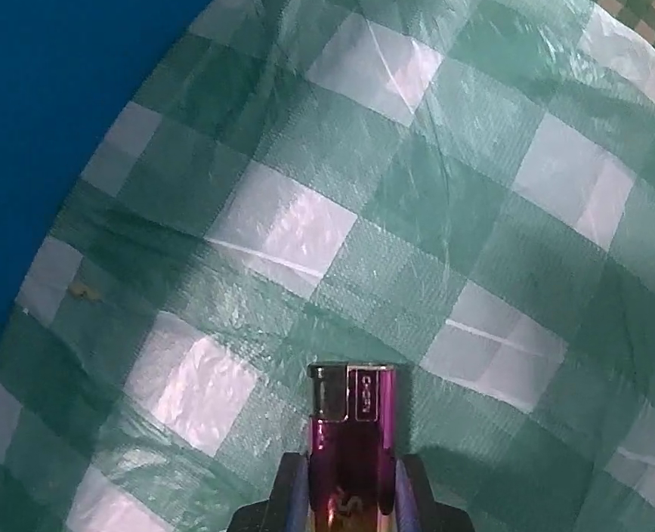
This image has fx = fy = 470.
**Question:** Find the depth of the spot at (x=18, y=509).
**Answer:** The spot at (x=18, y=509) sits about 0.130 m away.

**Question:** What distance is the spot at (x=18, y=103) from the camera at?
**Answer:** 0.098 m.

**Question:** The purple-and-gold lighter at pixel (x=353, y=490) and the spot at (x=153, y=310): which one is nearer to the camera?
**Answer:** The purple-and-gold lighter at pixel (x=353, y=490) is closer to the camera.

